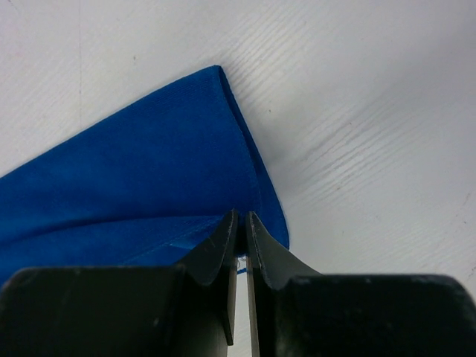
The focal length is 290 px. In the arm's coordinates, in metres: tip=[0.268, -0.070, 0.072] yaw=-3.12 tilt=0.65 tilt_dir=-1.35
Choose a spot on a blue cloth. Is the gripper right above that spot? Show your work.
Blue cloth: pixel (131, 193)
Spot straight below the gripper: (254, 189)
Error right in the image: about -0.094 m
Error up in the image: about -0.006 m
Image right, in the arm's axes = (cos(yaw), sin(yaw)) = (cos(-3.12), sin(-3.12)) = (-1.000, -0.022)
Image up, in the arm's axes = (-sin(yaw), cos(yaw)) = (0.022, -1.000)
Move = error right * image right + error up * image up = -0.094 * (-1.000, -0.022) + (-0.006) * (0.022, -1.000) = (0.094, 0.008) m
Goal = tip + move = (0.268, -0.070) + (0.094, 0.008) = (0.362, -0.062) m
Length of the move = sqrt(0.094^2 + 0.008^2) = 0.094 m
Lined up (within 0.02 m)? 0.094 >= 0.02, so no
